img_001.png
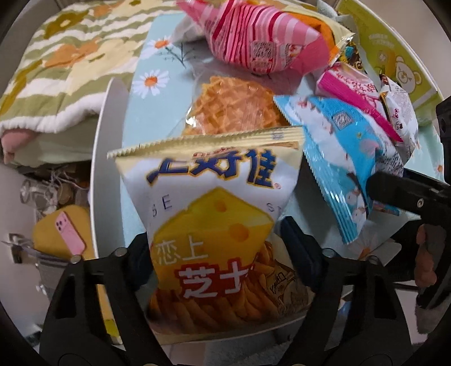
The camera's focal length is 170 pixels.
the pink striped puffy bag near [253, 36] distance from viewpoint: 10 centimetres
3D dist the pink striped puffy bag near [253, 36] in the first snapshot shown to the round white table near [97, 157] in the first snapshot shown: 13 centimetres
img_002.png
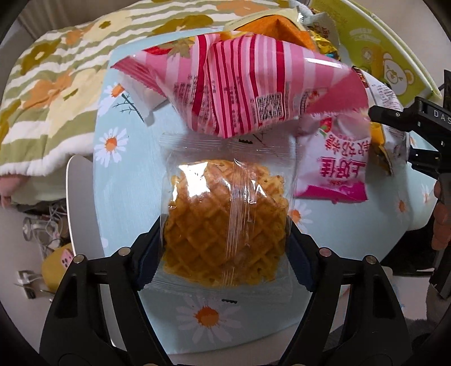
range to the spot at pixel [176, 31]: 47 centimetres
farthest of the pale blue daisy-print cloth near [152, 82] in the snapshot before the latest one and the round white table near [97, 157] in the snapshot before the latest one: The pale blue daisy-print cloth
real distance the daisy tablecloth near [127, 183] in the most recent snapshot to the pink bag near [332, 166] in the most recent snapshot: 18 centimetres
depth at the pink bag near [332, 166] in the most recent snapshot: 13 centimetres
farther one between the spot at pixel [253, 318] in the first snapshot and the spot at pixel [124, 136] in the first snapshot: The spot at pixel [124, 136] in the first snapshot
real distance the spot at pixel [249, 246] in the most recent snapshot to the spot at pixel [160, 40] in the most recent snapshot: 29 centimetres
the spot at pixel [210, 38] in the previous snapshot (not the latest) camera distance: 11 centimetres
